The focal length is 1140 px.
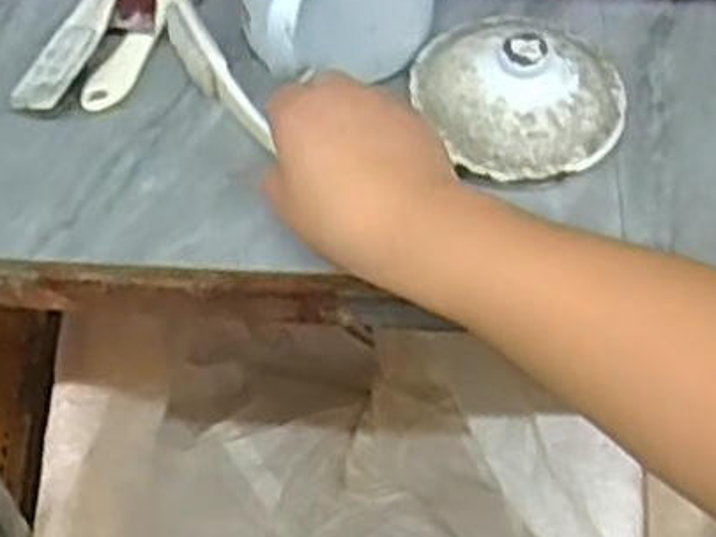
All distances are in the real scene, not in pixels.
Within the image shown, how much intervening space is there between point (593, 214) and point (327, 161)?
148 mm

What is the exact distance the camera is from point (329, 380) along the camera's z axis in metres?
1.249

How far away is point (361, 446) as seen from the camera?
124.8 cm

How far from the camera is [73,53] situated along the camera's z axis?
1.856ft

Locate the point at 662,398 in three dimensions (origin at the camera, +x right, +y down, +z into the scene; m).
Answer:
(0.094, 0.040, 0.360)

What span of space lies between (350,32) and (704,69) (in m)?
0.185

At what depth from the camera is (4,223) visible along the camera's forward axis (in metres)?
0.526

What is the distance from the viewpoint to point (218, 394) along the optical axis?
1288 mm

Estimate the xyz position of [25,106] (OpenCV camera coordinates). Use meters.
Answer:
(-0.163, -0.079, 0.549)

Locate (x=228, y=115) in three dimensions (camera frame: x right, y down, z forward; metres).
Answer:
(-0.064, -0.076, 0.562)

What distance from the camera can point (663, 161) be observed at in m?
0.559

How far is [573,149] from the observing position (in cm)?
53.6

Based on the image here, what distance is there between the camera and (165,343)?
105.5cm

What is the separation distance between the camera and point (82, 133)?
556 millimetres

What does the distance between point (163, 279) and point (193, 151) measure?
0.223ft
